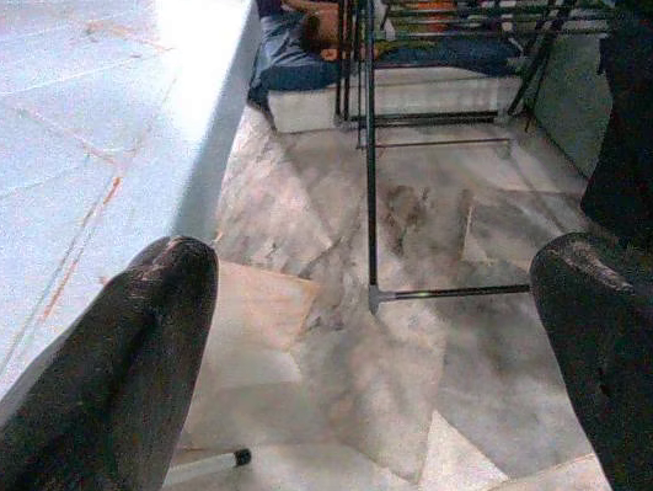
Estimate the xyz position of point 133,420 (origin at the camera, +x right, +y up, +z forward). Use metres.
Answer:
(-0.025, -0.023, 0.067)

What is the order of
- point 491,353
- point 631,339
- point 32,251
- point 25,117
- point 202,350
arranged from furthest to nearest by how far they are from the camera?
1. point 491,353
2. point 25,117
3. point 32,251
4. point 202,350
5. point 631,339

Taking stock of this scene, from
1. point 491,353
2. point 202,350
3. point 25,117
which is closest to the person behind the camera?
point 202,350

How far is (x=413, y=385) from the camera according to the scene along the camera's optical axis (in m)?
0.950

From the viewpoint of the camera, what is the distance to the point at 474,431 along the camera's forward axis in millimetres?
881

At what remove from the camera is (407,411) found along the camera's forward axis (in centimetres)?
91.1

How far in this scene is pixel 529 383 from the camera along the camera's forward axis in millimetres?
950

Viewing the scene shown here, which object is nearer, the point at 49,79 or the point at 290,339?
the point at 49,79

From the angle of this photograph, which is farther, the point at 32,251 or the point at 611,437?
the point at 32,251

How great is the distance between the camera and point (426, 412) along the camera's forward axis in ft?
2.980

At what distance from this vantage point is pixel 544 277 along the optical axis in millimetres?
94

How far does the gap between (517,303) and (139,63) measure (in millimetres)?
969

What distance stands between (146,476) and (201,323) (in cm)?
2.9

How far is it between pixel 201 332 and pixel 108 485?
0.119ft

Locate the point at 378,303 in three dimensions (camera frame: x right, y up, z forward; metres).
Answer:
(0.112, -0.124, 1.084)

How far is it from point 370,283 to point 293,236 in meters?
0.298

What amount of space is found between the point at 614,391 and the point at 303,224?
1251mm

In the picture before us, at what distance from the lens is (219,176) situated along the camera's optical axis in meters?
0.277

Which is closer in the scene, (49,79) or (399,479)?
(49,79)

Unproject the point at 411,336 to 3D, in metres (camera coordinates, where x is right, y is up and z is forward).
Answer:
(0.177, -0.188, 1.039)

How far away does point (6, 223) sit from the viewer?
0.214 meters

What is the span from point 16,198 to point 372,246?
84.1 centimetres

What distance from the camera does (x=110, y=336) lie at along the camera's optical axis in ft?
0.217
